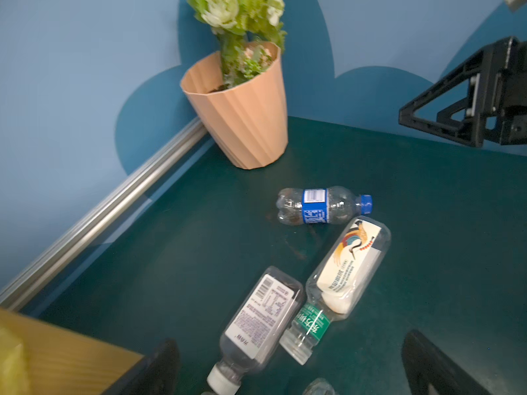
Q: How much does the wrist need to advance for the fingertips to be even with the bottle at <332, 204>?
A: 25.8 centimetres
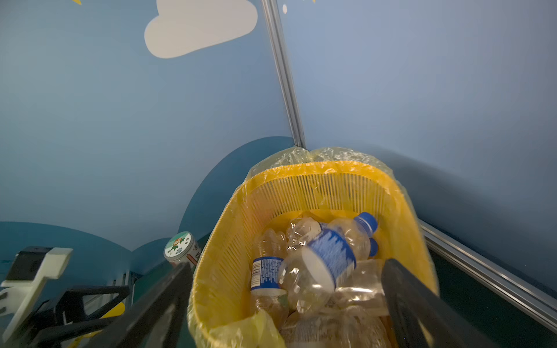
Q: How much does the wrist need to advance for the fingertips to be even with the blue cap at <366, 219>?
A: 16.7 centimetres
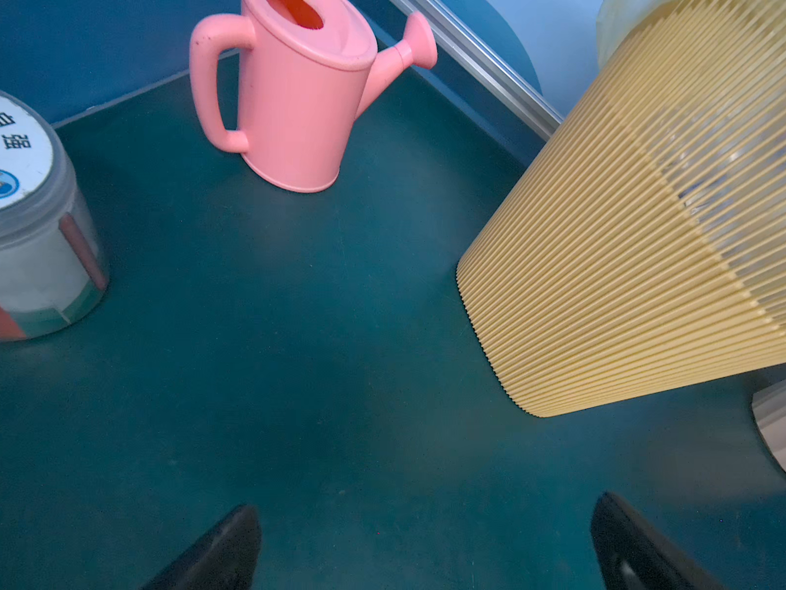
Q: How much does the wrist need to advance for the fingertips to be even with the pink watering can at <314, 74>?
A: 22.0 centimetres
